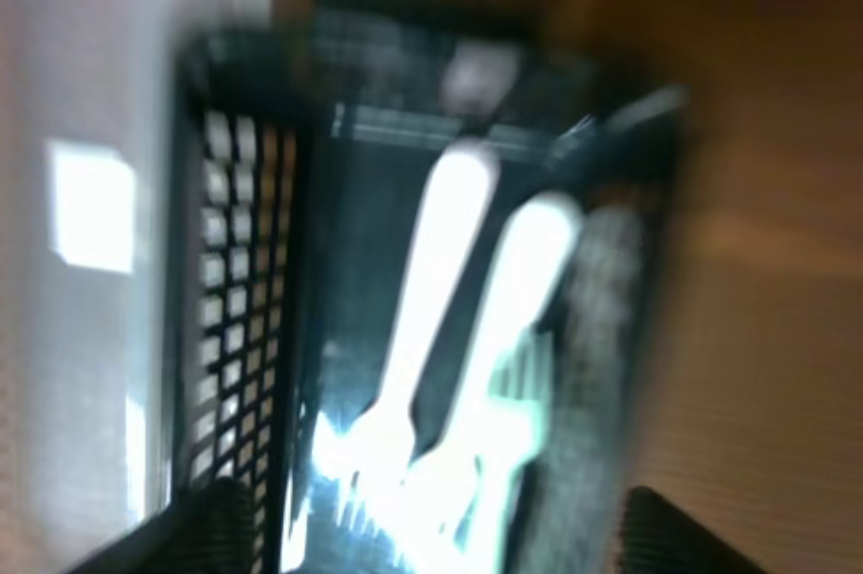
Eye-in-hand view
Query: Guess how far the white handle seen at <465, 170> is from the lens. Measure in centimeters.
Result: 21.5 cm.
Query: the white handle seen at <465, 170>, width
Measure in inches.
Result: 0.8 in.
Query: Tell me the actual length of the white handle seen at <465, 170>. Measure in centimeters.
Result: 10.8 cm.
